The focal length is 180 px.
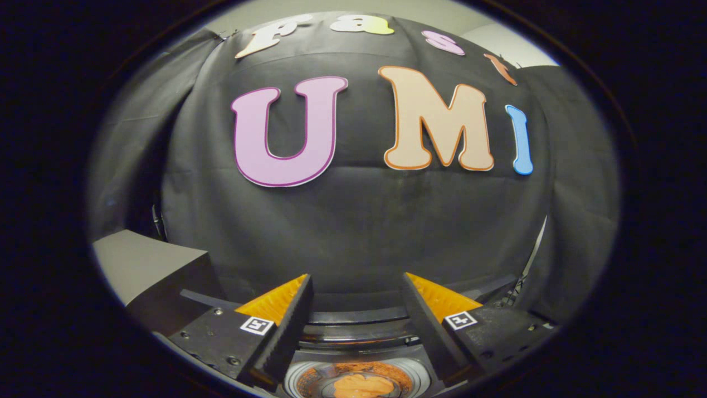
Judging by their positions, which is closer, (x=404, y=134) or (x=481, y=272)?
(x=404, y=134)

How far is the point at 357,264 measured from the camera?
396 millimetres

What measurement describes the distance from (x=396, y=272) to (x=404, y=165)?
0.949 ft

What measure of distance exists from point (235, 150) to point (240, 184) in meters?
0.095

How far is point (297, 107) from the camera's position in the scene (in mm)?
348

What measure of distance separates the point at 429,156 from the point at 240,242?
0.507 m

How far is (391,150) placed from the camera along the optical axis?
1.197ft

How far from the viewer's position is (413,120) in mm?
354

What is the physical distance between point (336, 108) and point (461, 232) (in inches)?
17.75

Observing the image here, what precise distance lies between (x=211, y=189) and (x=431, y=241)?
574 millimetres

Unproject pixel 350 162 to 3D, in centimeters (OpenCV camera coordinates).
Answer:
(-0.6, -8.6, 36.7)

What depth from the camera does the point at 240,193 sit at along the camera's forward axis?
1.213 ft

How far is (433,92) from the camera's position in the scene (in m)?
0.345

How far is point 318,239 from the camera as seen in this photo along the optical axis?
1.263ft

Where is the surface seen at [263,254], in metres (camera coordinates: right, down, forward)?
(-0.218, 0.151, 0.385)

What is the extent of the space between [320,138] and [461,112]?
0.360 meters

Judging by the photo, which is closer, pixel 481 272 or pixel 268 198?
pixel 268 198

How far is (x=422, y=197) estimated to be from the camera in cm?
38.5

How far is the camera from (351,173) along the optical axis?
1.215ft

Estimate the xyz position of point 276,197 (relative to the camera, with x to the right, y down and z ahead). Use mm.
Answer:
(-167, -5, 373)
